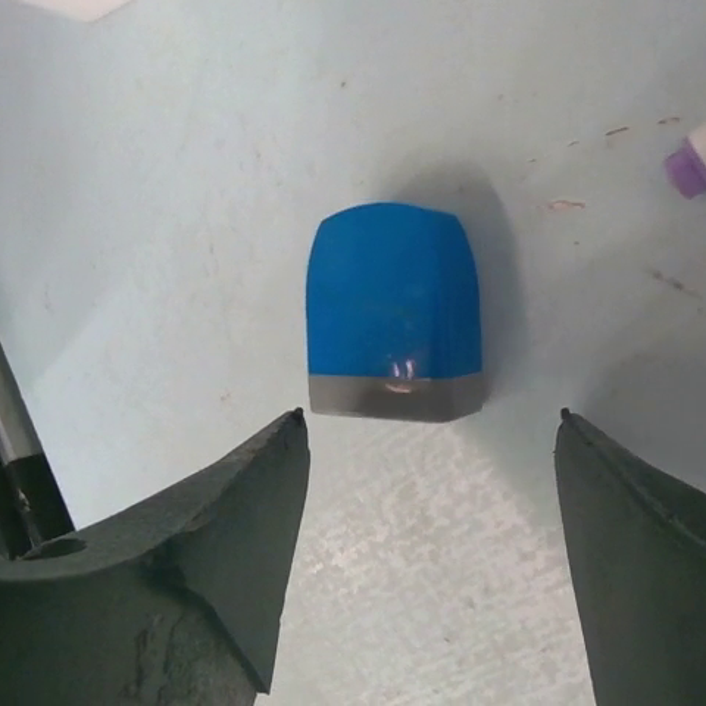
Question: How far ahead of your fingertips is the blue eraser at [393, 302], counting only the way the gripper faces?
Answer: 0.023 m

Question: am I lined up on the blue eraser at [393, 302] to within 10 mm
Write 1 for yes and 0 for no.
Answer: 0

